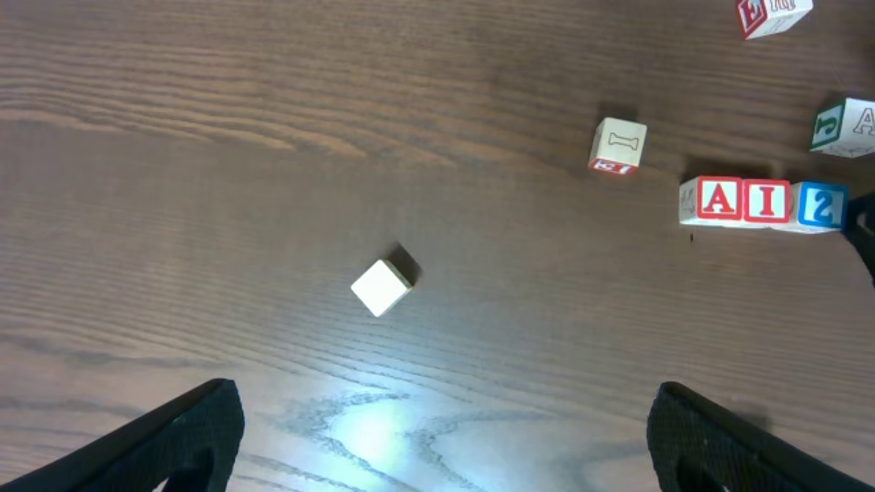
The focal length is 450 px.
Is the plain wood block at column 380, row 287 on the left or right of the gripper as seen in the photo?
The plain wood block at column 380, row 287 is positioned to the gripper's left.
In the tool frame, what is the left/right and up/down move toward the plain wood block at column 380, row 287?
The alignment correction needed for the plain wood block at column 380, row 287 in the gripper frame is 43 millimeters left and 95 millimeters down.
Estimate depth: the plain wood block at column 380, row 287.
The plain wood block at column 380, row 287 sits 319 millimeters from the camera.
